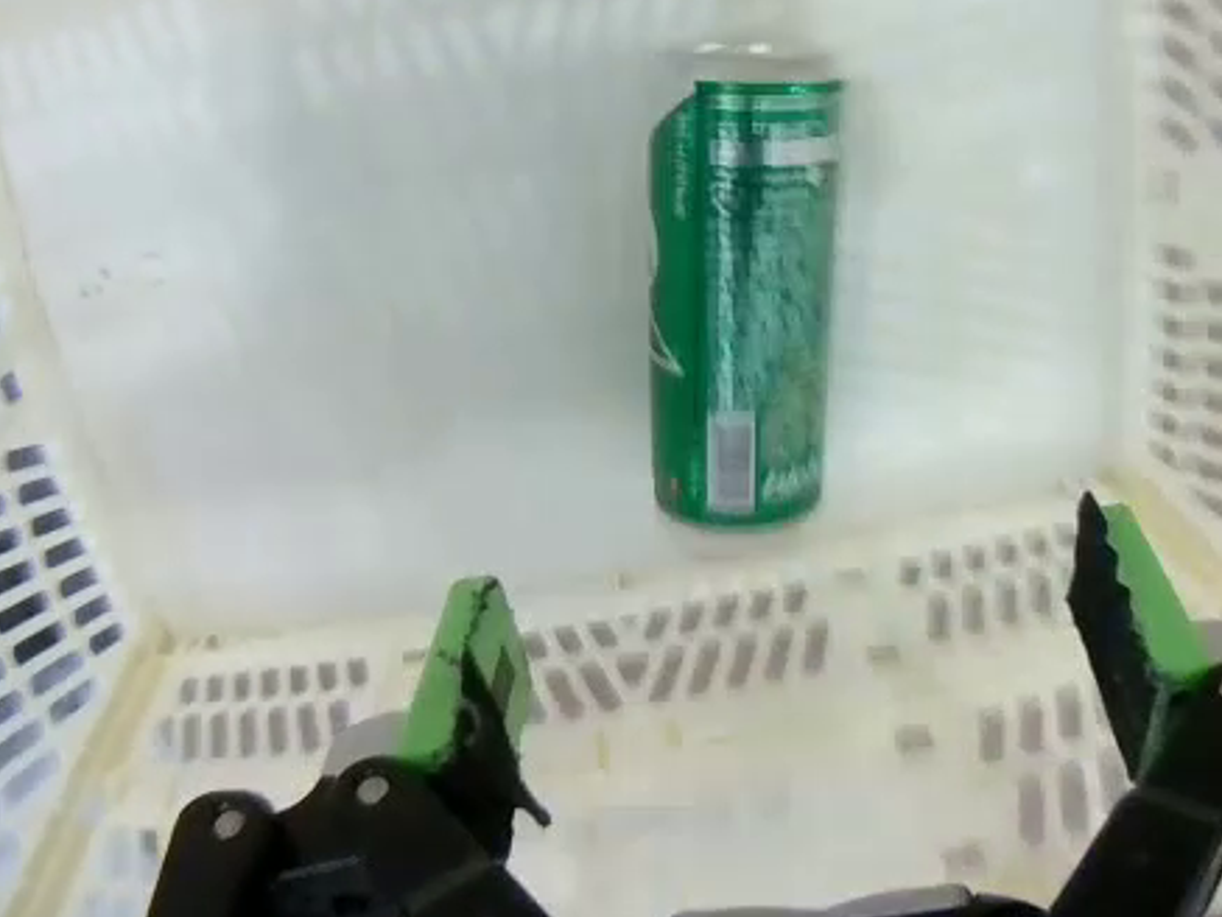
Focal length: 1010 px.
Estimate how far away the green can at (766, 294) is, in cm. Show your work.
True size ≈ 5.1 cm
Endpoints: (650, 291), (832, 297)
Size in pixels = √((832 - 650)² + (297 - 291)²) = 182 px
Distance from the camera = focal length × true size / size in pixels = 1010 × 5.1 / 182 = 28.3 cm
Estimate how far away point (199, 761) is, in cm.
26.8
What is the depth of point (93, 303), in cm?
28.3
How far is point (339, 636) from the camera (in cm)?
32.9
